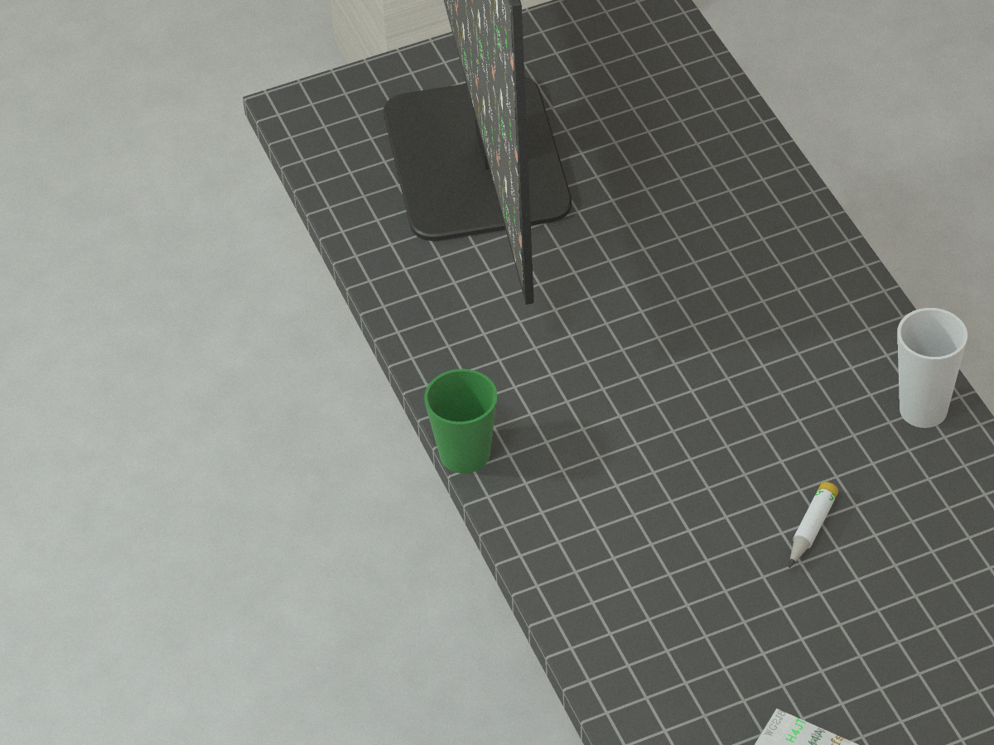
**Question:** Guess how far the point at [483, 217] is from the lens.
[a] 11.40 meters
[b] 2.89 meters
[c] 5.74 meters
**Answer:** [b] 2.89 meters

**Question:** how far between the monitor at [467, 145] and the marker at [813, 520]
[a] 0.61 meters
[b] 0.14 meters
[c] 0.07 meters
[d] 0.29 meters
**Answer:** [a] 0.61 meters

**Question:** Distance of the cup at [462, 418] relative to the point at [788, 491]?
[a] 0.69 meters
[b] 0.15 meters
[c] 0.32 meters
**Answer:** [c] 0.32 meters

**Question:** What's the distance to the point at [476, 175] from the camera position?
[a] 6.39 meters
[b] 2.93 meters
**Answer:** [b] 2.93 meters

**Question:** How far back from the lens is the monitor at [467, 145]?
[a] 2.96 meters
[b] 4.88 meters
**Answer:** [a] 2.96 meters

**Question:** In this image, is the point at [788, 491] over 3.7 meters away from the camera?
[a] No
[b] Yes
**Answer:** [a] No

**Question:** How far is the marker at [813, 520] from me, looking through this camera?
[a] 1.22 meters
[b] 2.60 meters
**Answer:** [b] 2.60 meters

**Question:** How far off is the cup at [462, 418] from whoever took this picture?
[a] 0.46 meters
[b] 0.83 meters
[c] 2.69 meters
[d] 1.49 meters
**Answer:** [c] 2.69 meters

